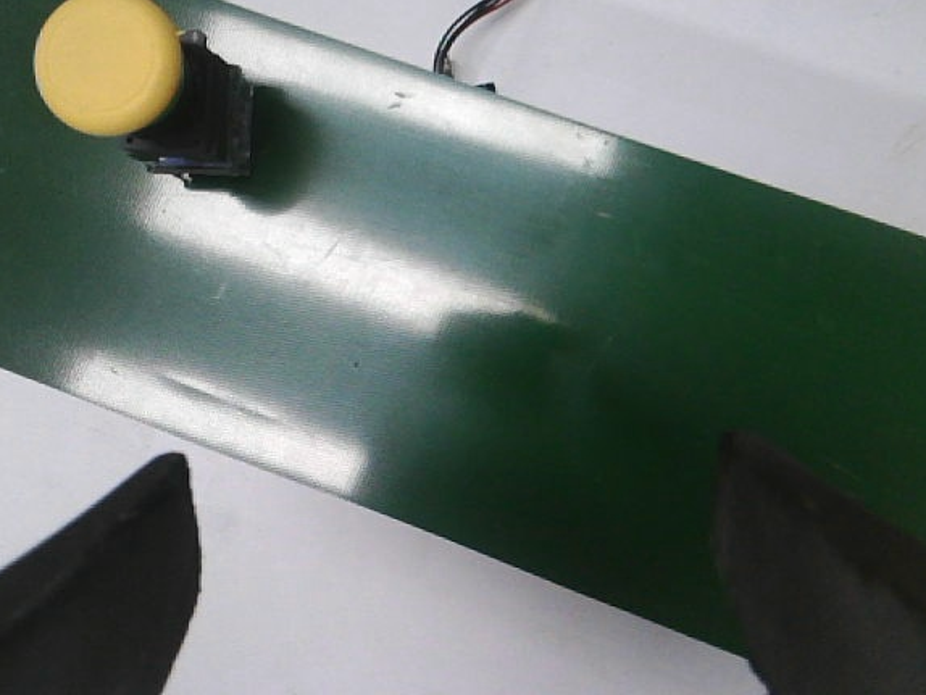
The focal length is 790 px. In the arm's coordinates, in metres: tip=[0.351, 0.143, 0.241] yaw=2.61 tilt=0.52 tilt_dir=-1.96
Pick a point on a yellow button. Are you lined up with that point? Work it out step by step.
Yellow button: at (139, 84)
Where the gripper would land: (494, 456)
Gap right in the picture ≈ -0.083 m
Gap up in the picture ≈ 0.098 m
Picture right, in the arm's axes = (cos(yaw), sin(yaw)) = (cos(2.61), sin(2.61)) = (-0.862, 0.507)
Picture up, in the arm's axes = (-sin(yaw), cos(yaw)) = (-0.507, -0.862)
Move = gap right × picture right + gap up × picture up = -0.083 × (-0.862, 0.507) + 0.098 × (-0.507, -0.862) = (0.022, -0.127) m
Target = tip + move = (0.351, 0.143) + (0.022, -0.127) = (0.373, 0.016) m
Distance to move = √(0.022² + (-0.127)²) = 0.129 m
Lined up (within 0.02 m)? 0.129 ≥ 0.02, so no
